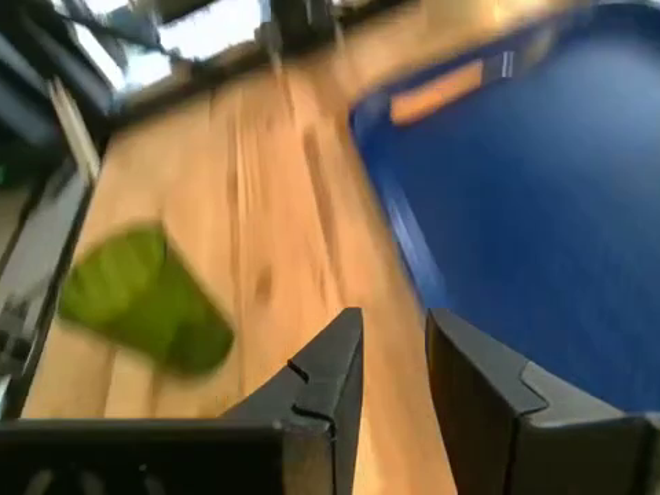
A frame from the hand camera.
- hey which is further back, the spot at (344, 341) or the spot at (73, 204)
- The spot at (73, 204)
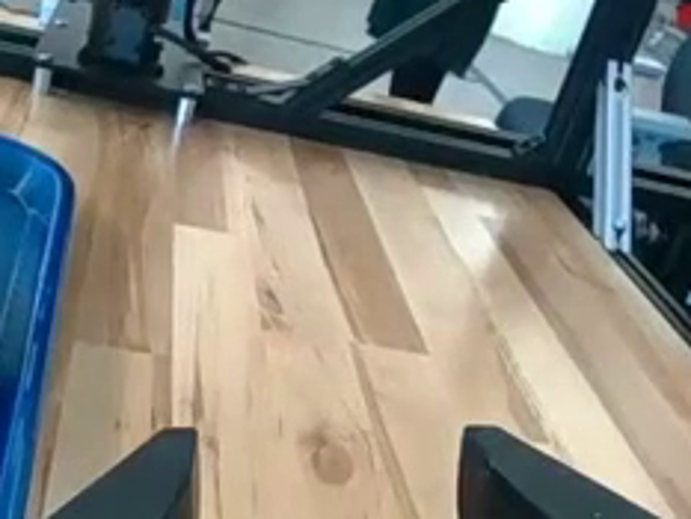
- hey which is further back, the spot at (366, 102) or the spot at (232, 232)
- The spot at (366, 102)
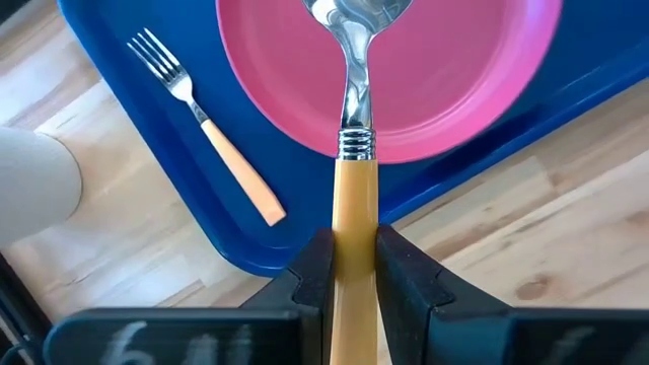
- hey which is further back, the spot at (428, 74) or the spot at (126, 181)
- The spot at (126, 181)
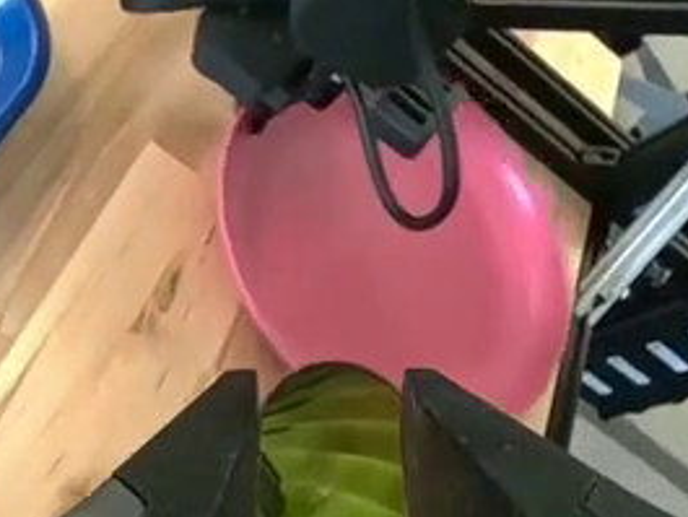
- hey which is further back, the spot at (504, 126) or the spot at (372, 94)
- The spot at (504, 126)
